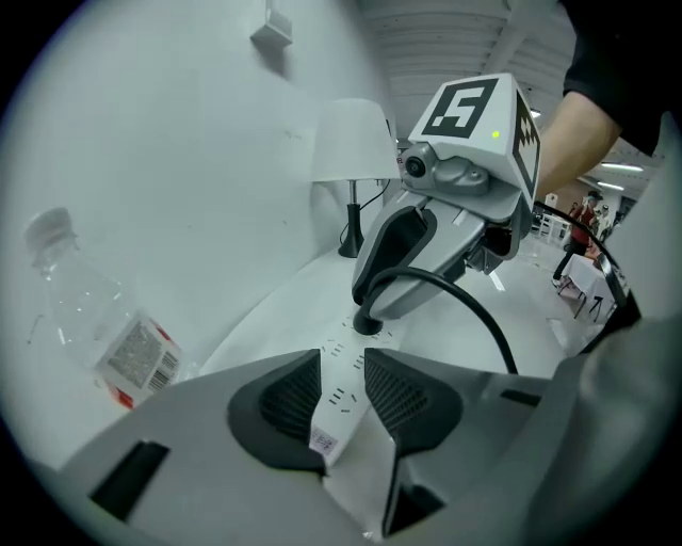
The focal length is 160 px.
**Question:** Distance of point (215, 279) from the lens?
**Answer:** Approximately 20.7 centimeters.

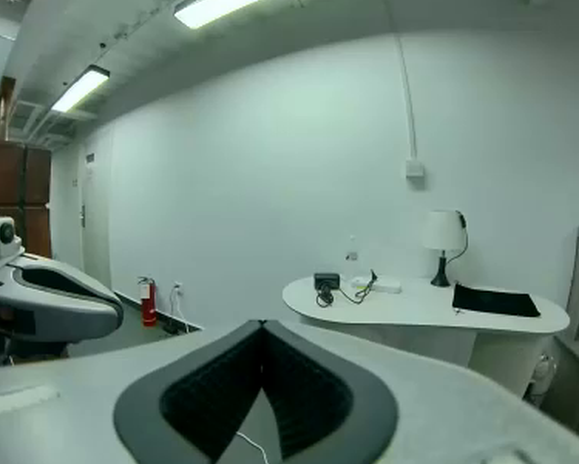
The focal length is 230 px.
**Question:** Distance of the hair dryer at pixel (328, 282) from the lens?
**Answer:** Approximately 105.4 centimeters.

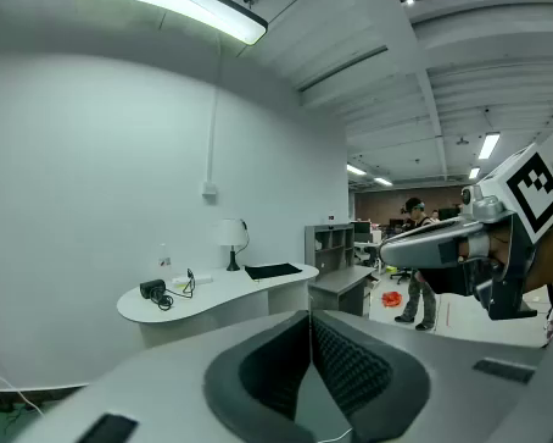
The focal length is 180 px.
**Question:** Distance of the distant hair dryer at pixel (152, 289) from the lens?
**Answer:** Approximately 79.2 centimeters.

